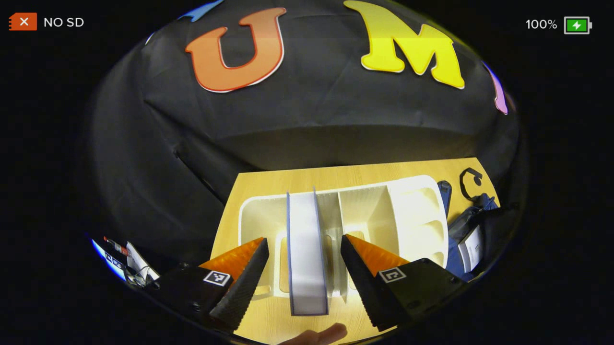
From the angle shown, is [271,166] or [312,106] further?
[271,166]

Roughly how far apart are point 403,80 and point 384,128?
186 millimetres

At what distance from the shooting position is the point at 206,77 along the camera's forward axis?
11.55 inches

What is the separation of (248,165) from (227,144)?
125mm

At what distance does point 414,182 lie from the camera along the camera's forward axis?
0.227 metres

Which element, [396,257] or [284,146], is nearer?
[396,257]

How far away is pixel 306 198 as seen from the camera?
0.173 meters

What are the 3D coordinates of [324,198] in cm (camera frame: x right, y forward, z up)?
(3.2, 24.9, -4.3)

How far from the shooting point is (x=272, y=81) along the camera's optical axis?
0.328 m

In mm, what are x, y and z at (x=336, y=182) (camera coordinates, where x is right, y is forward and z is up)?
(102, 492, -29)

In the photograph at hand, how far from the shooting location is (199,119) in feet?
1.299

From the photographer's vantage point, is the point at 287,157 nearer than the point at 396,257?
No

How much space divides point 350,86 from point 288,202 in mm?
370

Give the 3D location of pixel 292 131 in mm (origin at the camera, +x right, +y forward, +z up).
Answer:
(-40, 446, 151)

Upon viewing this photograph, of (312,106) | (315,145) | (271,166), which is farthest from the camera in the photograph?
(271,166)

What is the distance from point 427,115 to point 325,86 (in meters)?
0.337

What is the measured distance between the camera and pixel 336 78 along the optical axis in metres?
0.319

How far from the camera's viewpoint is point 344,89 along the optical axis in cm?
34.1

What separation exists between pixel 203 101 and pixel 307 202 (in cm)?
47.8

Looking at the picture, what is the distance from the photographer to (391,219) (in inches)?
8.66

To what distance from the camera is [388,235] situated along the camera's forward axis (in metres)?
0.224

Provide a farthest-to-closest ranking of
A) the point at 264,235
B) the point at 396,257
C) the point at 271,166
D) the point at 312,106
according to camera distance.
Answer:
the point at 271,166
the point at 312,106
the point at 264,235
the point at 396,257

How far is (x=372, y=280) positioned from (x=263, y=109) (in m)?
0.464
